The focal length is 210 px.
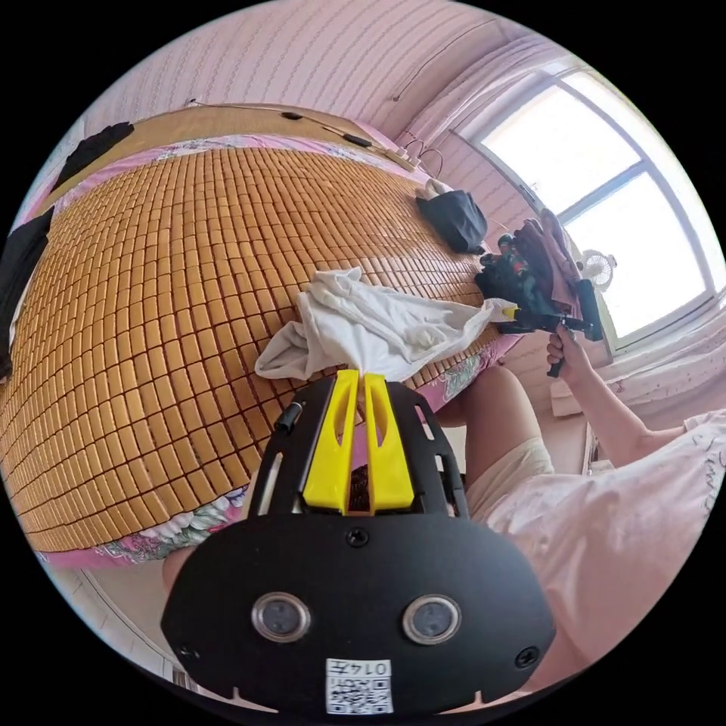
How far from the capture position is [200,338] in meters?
0.242

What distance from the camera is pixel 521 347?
148.2 cm

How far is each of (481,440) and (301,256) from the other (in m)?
0.570

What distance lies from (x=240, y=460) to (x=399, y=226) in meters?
0.708

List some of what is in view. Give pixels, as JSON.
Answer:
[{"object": "woven mat", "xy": [166, 287]}]

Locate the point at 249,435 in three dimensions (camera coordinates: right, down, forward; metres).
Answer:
(-0.148, 0.084, 0.243)

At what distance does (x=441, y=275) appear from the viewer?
57.8 centimetres

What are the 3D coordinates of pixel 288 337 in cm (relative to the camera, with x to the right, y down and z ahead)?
(-10.3, -4.4, 27.2)

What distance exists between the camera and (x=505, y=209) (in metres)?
1.155

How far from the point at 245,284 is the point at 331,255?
0.191 m

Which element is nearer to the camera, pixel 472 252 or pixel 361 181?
pixel 361 181

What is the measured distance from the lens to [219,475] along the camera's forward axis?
8.22 inches

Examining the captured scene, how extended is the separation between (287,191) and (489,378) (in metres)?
0.746

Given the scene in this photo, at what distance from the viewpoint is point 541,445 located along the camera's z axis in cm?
37.0

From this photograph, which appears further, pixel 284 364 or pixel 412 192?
pixel 412 192

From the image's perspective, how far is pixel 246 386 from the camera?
258 millimetres

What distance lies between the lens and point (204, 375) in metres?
0.235

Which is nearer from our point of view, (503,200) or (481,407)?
(481,407)
